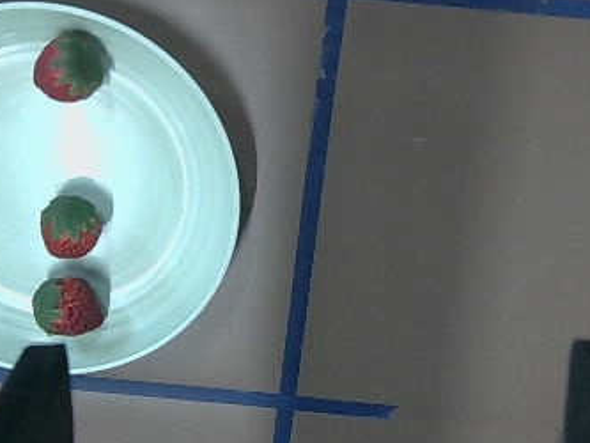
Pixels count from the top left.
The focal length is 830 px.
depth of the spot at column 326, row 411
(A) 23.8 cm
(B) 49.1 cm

(B)

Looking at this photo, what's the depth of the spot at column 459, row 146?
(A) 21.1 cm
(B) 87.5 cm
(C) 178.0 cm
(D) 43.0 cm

(D)

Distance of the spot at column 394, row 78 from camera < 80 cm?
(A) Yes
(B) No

(A)

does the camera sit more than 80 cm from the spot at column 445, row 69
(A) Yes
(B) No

(B)

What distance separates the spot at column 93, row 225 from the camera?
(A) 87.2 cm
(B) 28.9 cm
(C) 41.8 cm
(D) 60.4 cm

(C)

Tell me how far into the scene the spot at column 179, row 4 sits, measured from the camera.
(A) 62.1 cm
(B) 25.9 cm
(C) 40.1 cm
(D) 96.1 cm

(C)

